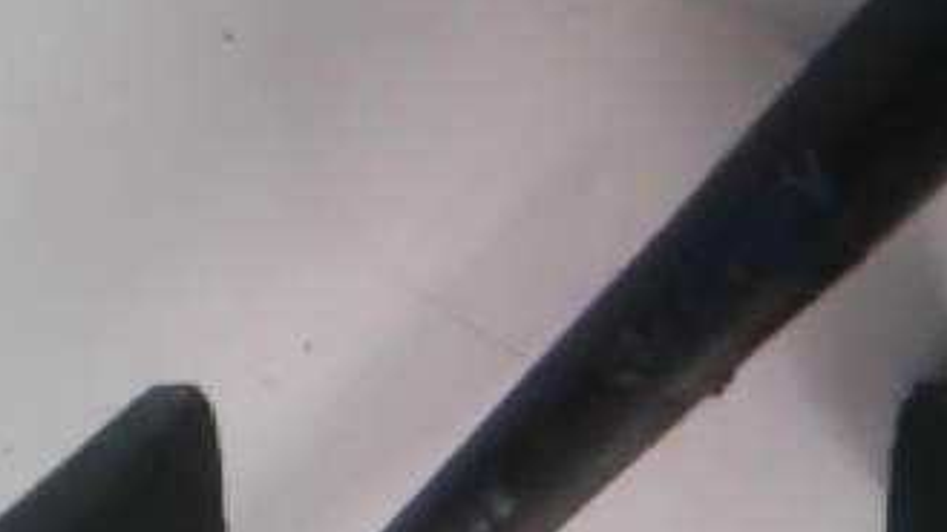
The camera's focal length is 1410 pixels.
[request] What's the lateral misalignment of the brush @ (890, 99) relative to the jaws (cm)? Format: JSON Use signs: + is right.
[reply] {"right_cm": 2.0}
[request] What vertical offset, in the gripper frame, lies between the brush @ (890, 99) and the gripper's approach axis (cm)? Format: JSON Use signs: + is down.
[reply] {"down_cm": -4.1}
